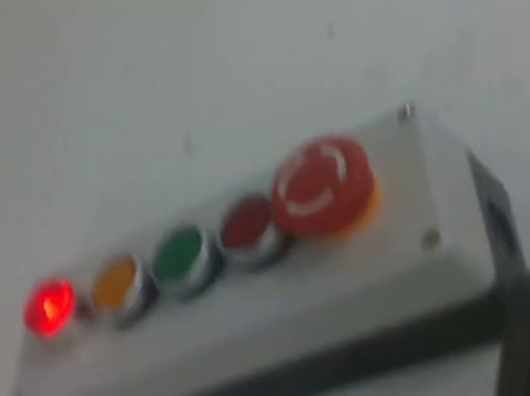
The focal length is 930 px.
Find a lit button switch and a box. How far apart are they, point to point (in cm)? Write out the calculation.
Lit button switch: at (50, 307), depth ≈ 38.6 cm
Box: at (271, 327), depth ≈ 32.4 cm
Difference in the image plane ≈ 8.7 cm
Depth difference = 38.6 − 32.4 = 6.2 cm
Straight-line distance = √(difference in the image plane² + depth difference²) = √(8.7² + 6.2²) = 10.7 cm
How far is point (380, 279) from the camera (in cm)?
29.9
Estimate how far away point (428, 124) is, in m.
0.330
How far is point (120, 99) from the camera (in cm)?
62.0
